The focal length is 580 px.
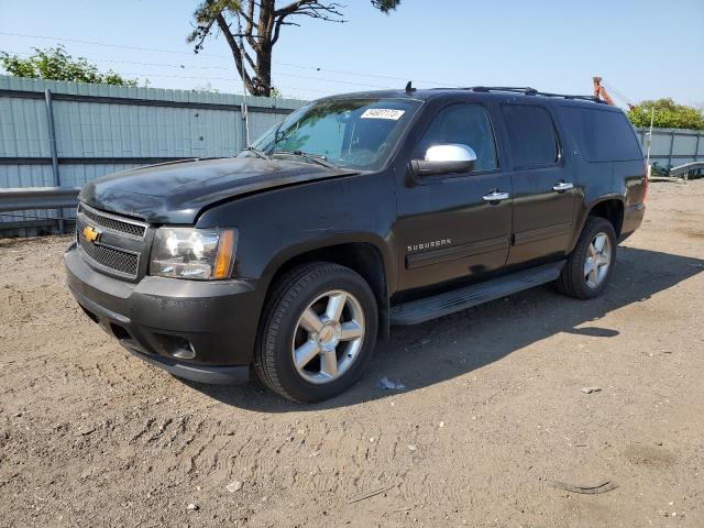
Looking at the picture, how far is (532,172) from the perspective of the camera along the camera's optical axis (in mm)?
4820

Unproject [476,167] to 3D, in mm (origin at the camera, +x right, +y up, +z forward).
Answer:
(947, 730, 4379)

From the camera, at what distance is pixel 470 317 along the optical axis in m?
5.23

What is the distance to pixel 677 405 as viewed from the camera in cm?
367

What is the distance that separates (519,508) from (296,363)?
140 centimetres

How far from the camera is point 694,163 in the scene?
24891mm

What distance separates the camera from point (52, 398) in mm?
3457

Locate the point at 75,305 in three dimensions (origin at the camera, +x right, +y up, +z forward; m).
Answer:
(-2.47, -0.37, 5.16)

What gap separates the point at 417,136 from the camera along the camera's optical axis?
395 cm

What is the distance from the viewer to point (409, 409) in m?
3.49

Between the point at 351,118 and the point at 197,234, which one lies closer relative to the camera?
the point at 197,234

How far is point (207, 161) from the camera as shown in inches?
169

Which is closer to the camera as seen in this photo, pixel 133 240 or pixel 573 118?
pixel 133 240

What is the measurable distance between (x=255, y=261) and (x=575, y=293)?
3864mm

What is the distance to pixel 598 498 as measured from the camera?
270 cm

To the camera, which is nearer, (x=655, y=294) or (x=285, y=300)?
(x=285, y=300)

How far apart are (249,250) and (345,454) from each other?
46.7 inches

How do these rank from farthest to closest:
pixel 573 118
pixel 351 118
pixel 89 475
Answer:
pixel 573 118, pixel 351 118, pixel 89 475

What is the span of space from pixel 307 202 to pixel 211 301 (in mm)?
792

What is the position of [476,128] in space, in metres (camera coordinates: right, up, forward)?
(0.97, 1.06, 4.49)

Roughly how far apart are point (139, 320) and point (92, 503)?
35.9 inches

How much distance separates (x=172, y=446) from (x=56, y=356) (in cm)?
154

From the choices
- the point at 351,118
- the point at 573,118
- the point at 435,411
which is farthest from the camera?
the point at 573,118
